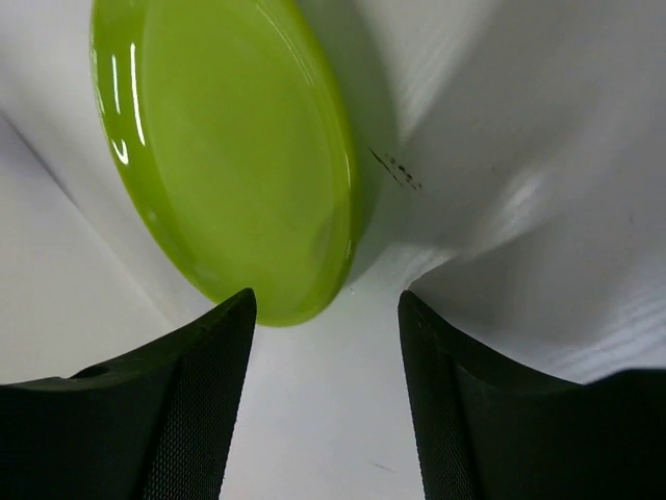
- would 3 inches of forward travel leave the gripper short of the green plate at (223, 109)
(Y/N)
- N
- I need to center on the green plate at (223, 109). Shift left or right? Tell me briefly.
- For the green plate at (223, 109), it's left.
